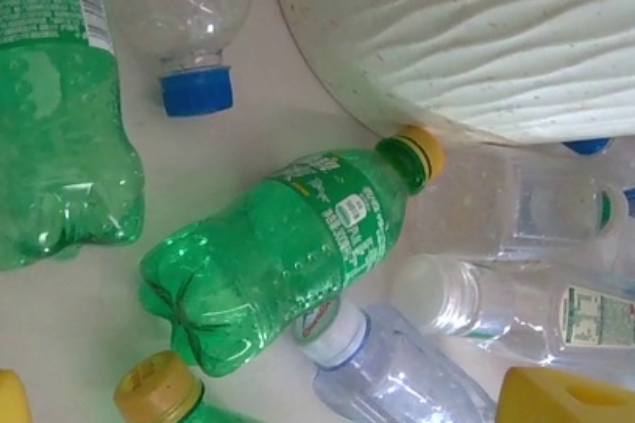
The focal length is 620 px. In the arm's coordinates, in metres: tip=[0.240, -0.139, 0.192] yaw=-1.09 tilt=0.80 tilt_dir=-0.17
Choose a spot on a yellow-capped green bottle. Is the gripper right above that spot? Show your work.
Yellow-capped green bottle: pixel (239, 273)
Spot straight below the gripper: (28, 322)
Offset right in the picture ~ 0.065 m
Offset up in the picture ~ 0.018 m
Picture right, in the arm's axes = (cos(yaw), sin(yaw)) = (cos(-1.09), sin(-1.09)) = (0.462, -0.887)
Picture up, in the arm's axes = (-sin(yaw), cos(yaw)) = (0.887, 0.462)
Move = offset right * picture right + offset up * picture up = 0.065 * (0.462, -0.887) + 0.018 * (0.887, 0.462) = (0.046, -0.049) m
New position = tip + move = (0.240, -0.139) + (0.046, -0.049) = (0.286, -0.188) m
Length of the move = sqrt(0.046**2 + (-0.049)**2) = 0.067 m
Lined up (within 0.02 m)? 0.067 >= 0.02, so no
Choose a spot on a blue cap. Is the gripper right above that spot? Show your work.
Blue cap: pixel (197, 91)
Spot straight below the gripper: (28, 322)
Offset right in the picture ~ 0.057 m
Offset up in the picture ~ 0.094 m
Picture right, in the arm's axes = (cos(yaw), sin(yaw)) = (cos(-1.09), sin(-1.09)) = (0.462, -0.887)
Picture up, in the arm's axes = (-sin(yaw), cos(yaw)) = (0.887, 0.462)
Move = offset right * picture right + offset up * picture up = 0.057 * (0.462, -0.887) + 0.094 * (0.887, 0.462) = (0.110, -0.007) m
New position = tip + move = (0.240, -0.139) + (0.110, -0.007) = (0.350, -0.146) m
Length of the move = sqrt(0.110**2 + (-0.007)**2) = 0.110 m
Lined up (within 0.02 m)? 0.110 >= 0.02, so no
